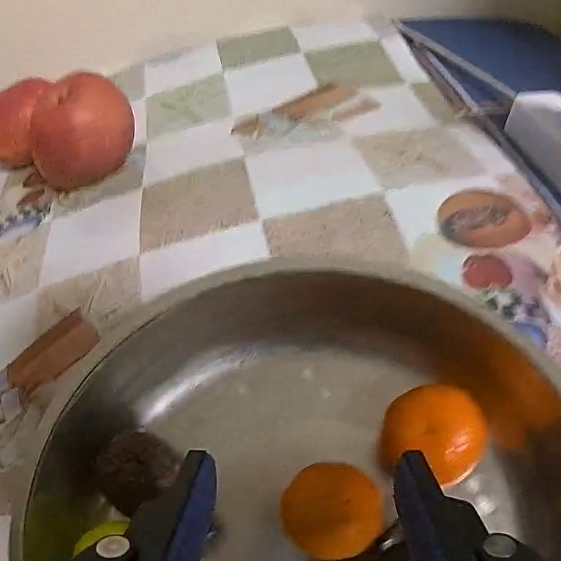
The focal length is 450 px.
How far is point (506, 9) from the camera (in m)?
0.340
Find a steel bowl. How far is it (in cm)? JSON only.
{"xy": [450, 313], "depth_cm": 17.2}
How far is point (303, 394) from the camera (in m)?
0.191
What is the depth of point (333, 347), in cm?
19.5
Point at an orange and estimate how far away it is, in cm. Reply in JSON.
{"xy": [331, 510], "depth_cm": 14.3}
